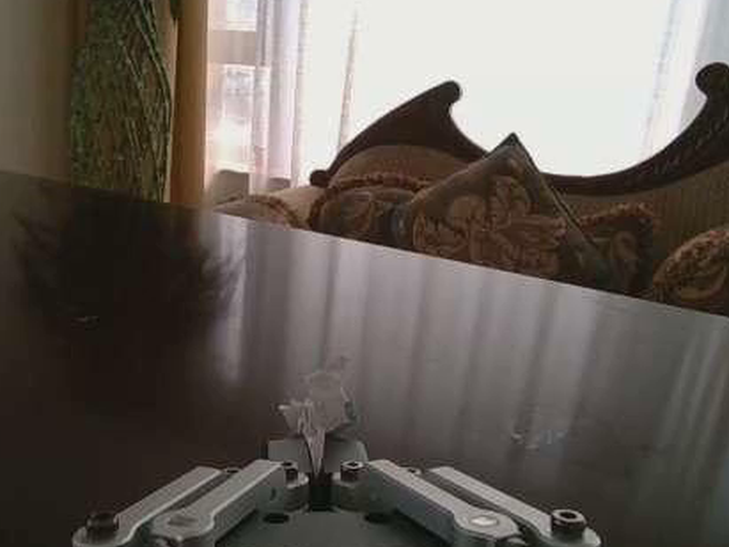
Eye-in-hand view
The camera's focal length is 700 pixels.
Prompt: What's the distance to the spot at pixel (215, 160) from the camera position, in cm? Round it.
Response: around 272cm

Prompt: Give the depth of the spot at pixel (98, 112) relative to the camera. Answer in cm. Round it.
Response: around 192cm

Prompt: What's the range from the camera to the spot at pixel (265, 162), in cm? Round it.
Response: around 264cm

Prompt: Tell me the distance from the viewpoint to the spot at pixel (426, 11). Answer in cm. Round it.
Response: around 226cm

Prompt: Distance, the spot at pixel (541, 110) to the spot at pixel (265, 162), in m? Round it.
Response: around 1.02m

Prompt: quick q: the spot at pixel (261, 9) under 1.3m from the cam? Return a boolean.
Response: false

